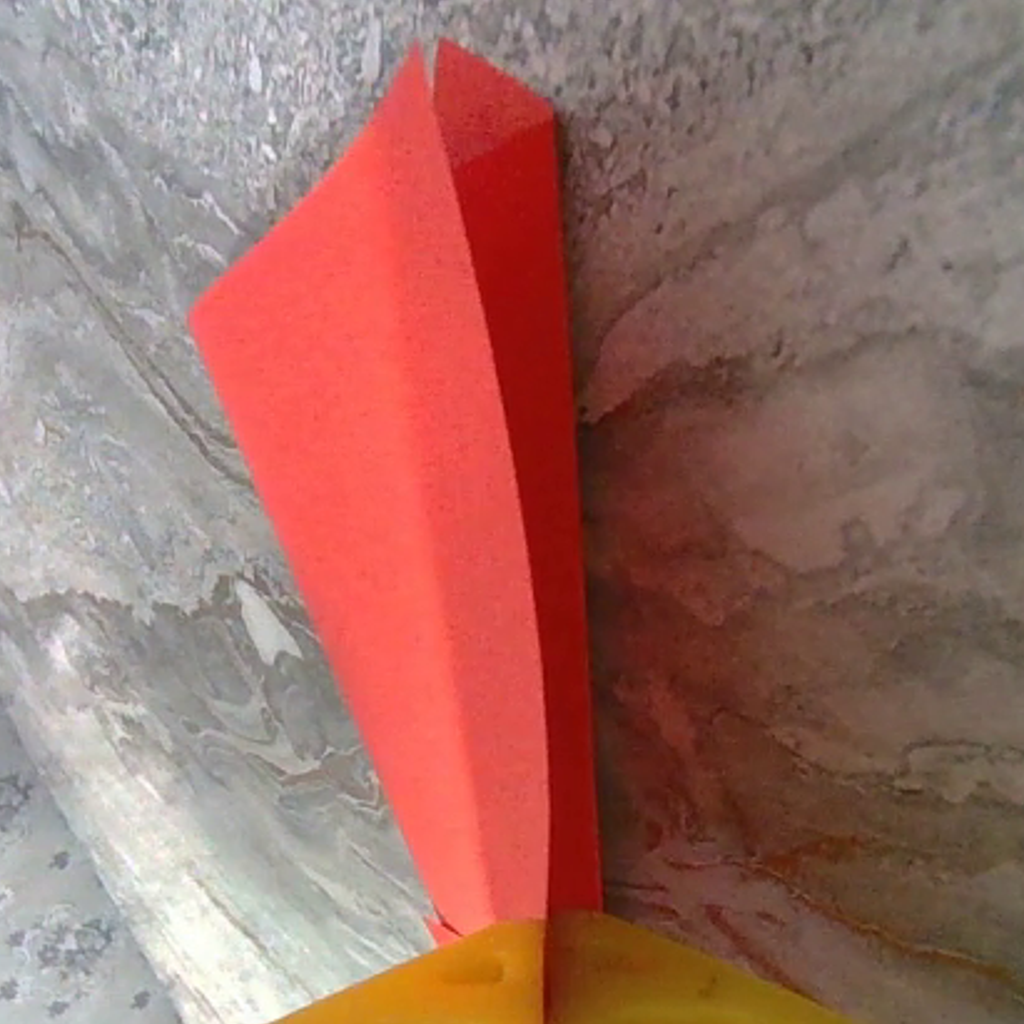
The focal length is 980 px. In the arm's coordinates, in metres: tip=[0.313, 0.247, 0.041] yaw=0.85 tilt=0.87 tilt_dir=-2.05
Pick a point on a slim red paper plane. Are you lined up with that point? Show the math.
Slim red paper plane: at (387, 352)
Going straight down, the gripper lands at: (716, 829)
Error right in the image ≈ -0.043 m
Error up in the image ≈ 0.045 m
Image right, in the arm's axes = (cos(yaw), sin(yaw)) = (cos(0.85), sin(0.85)) = (0.660, 0.751)
Image up, in the arm's axes = (-sin(yaw), cos(yaw)) = (-0.751, 0.660)
Move = error right * image right + error up * image up = -0.043 * (0.660, 0.751) + 0.045 * (-0.751, 0.660) = (-0.062, -0.003) m
Target = tip + move = (0.313, 0.247) + (-0.062, -0.003) = (0.251, 0.244) m
Length of the move = sqrt((-0.062)^2 + (-0.003)^2) = 0.062 m
Lined up (within 0.02 m)? 0.062 >= 0.02, so no
